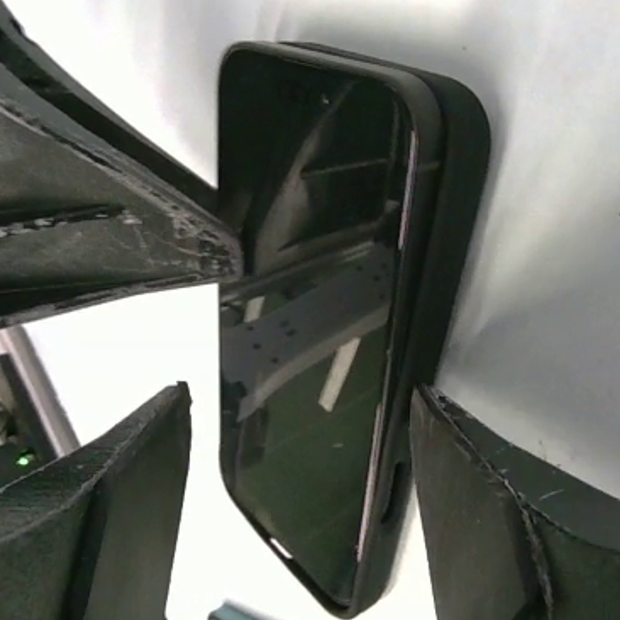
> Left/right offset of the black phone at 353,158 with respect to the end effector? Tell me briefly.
Roughly 1.1 centimetres right for the black phone at 353,158.
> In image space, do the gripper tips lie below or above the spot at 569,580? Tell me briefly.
In the photo, the gripper tips are above the spot at 569,580.
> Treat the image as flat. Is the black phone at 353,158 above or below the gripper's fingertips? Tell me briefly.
The black phone at 353,158 appears above the gripper's fingertips in the image.
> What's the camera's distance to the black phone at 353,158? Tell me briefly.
14.1 centimetres or so.
